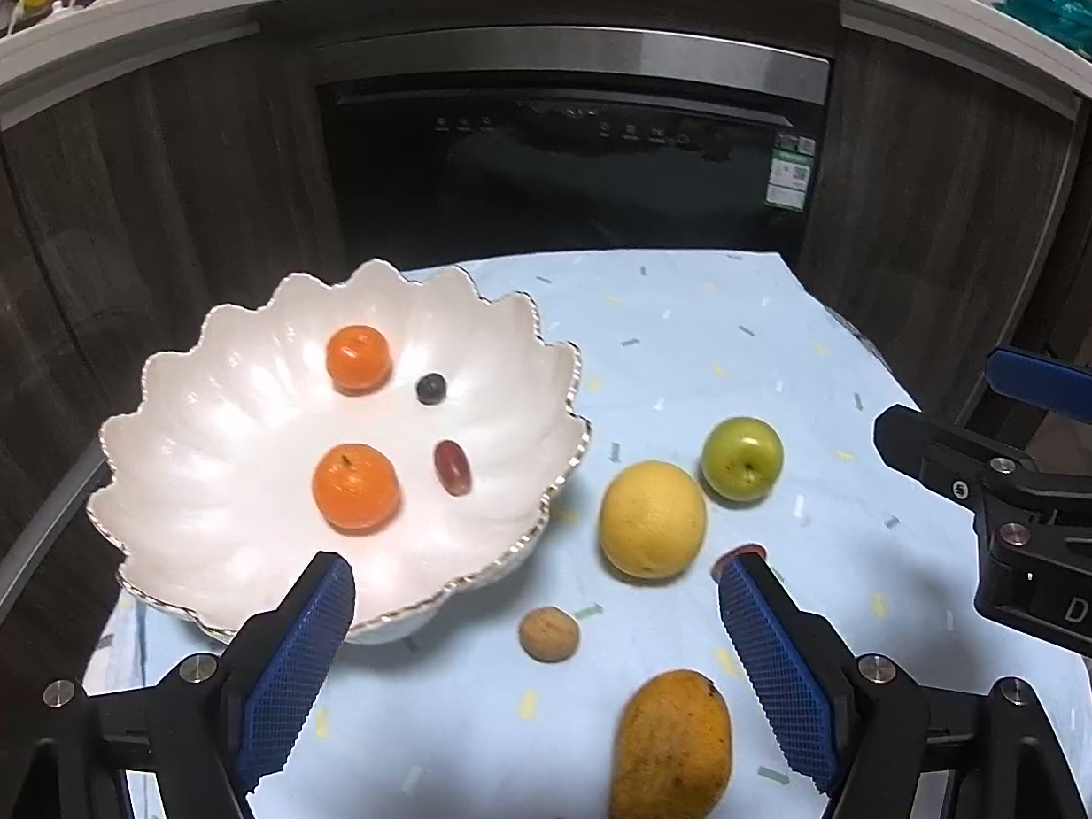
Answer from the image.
**Question:** Would the green apple fit inside a box that only just holds the small brown round fruit located at (550,632)?
**Answer:** No

**Question:** Claim one: the small brown round fruit located at (550,632) is bigger than the yellow fruit located at (654,505). Claim two: the yellow fruit located at (654,505) is bigger than the small brown round fruit located at (550,632). Which claim is true, claim two or claim one?
**Answer:** Claim two

**Question:** Tap the small brown round fruit located at (550,632) on its side farthest from the green apple. Does it scoot right or left as the camera sees it?
**Answer:** Right

**Question:** If the small brown round fruit located at (550,632) shifted slightly right in the frame, would the horizontal distance between the small brown round fruit located at (550,632) and the green apple shrink?
**Answer:** Yes

